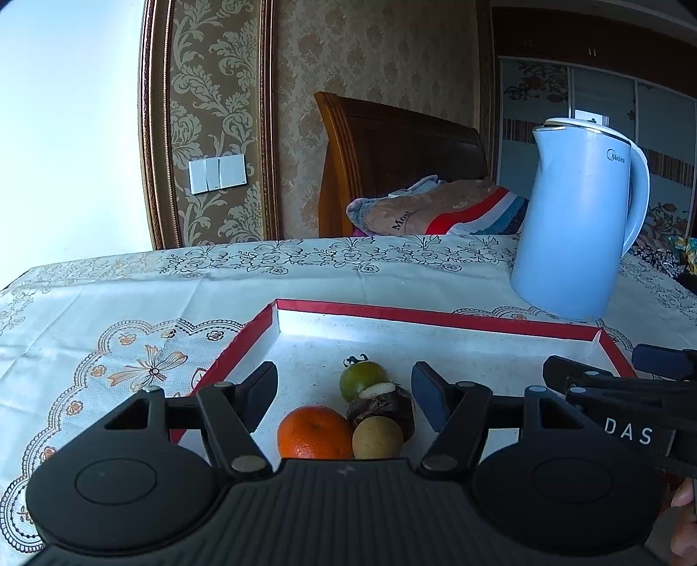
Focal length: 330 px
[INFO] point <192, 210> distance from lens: 78.5 cm.
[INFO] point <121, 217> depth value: 66.2 cm.
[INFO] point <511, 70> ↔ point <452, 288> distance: 368.3 cm.
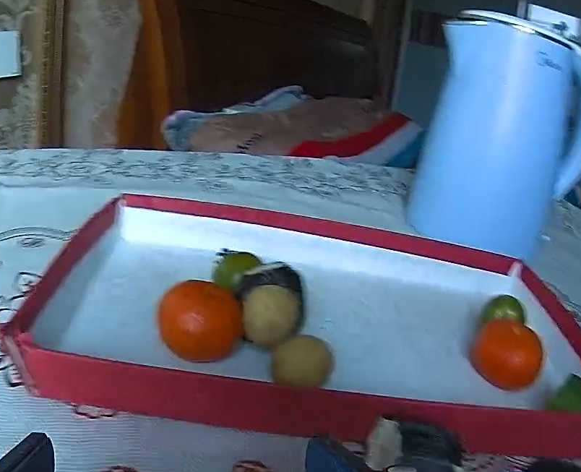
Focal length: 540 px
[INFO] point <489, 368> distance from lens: 29.0 cm.
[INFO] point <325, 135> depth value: 139.9 cm.
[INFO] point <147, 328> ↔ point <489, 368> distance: 19.5 cm.
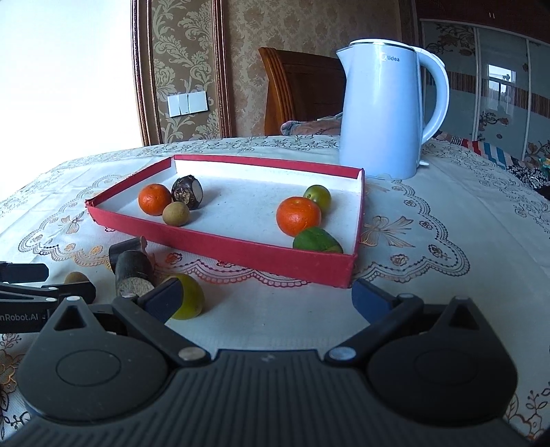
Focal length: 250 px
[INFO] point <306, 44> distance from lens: 129.2 cm.
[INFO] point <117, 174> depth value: 48.3 cm.
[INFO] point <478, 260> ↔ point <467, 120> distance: 351.8 cm.
